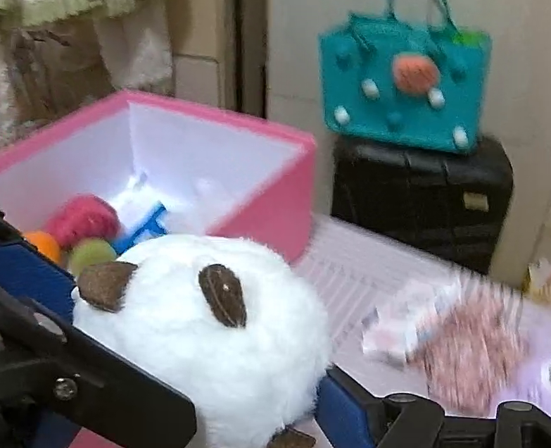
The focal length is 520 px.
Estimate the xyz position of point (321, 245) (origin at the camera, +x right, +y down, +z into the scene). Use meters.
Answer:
(0.042, 0.020, 0.485)

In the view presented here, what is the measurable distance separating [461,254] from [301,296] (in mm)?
945

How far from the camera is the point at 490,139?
41.49 inches

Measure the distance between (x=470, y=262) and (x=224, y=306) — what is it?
3.216 feet

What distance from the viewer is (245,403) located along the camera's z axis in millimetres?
125

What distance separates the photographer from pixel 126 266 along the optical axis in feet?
0.460

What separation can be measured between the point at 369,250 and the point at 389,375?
14.8 centimetres

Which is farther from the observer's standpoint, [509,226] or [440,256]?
[509,226]

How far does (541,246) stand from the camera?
1186mm

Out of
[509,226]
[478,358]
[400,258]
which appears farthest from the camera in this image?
[509,226]

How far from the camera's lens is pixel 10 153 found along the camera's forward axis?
384 millimetres

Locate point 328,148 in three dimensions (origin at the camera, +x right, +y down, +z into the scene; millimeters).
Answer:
(127, -178, 1233)

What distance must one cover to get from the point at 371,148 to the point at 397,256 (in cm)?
53.4

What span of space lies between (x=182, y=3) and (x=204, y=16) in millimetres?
70

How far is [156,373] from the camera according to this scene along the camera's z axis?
12.3cm

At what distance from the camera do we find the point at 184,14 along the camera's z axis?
1.288 m

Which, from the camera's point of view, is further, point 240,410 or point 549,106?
point 549,106

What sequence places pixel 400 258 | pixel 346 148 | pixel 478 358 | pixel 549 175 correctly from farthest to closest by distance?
1. pixel 549 175
2. pixel 346 148
3. pixel 400 258
4. pixel 478 358

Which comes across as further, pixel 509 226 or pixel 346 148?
pixel 509 226

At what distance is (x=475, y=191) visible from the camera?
938mm

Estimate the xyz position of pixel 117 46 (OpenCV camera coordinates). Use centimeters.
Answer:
(-39.4, -46.3, 126.0)

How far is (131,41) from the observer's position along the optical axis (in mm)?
1255

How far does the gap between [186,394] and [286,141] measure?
32.3 centimetres
